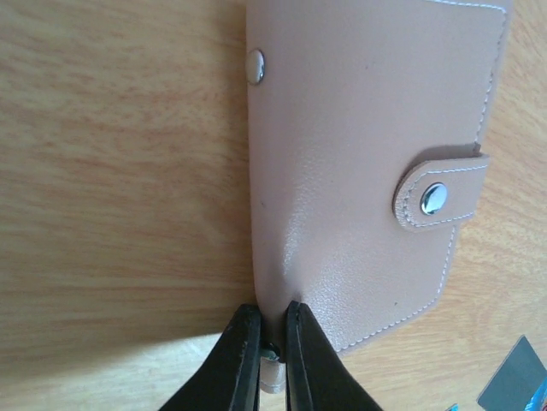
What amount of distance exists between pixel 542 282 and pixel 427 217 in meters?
0.157

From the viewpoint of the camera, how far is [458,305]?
16.2cm

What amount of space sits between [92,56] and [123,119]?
0.48 inches

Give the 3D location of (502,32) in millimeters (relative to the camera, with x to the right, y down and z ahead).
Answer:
(77, -56, 110)

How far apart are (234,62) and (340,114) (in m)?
0.027

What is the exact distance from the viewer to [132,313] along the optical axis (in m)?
0.081

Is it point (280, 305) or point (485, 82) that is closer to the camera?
point (280, 305)

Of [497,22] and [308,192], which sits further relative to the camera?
[497,22]

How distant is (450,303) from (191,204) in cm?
13.8

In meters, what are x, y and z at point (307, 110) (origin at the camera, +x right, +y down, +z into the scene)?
(0.008, -0.021, 0.076)

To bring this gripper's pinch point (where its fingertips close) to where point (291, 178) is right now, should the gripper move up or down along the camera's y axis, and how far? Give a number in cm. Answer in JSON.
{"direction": "up", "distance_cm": 4.0}

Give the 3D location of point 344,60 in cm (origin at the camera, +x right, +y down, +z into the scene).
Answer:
(1.7, -3.2, 7.6)

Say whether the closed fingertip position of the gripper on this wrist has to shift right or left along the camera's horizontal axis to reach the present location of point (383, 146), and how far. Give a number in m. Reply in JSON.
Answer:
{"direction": "right", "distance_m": 0.030}

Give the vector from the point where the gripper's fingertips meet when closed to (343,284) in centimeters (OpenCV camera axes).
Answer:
(2.2, -0.9, 0.8)

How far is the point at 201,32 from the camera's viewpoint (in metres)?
0.070

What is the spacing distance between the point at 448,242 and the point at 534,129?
6.7cm

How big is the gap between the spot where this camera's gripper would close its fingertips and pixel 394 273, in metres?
0.050

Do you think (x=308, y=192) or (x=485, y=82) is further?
(x=485, y=82)

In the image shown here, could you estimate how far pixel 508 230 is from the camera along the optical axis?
16.4 cm

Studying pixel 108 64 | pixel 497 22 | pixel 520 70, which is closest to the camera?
pixel 108 64

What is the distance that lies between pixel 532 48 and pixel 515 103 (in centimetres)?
2.0

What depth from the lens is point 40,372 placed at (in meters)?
0.075

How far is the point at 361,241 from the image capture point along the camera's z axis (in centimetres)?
10.1

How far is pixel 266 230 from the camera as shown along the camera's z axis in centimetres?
8.5

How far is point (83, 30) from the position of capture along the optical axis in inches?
2.37

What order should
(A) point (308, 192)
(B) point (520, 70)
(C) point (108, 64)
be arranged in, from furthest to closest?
(B) point (520, 70)
(A) point (308, 192)
(C) point (108, 64)

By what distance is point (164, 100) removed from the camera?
0.070 m
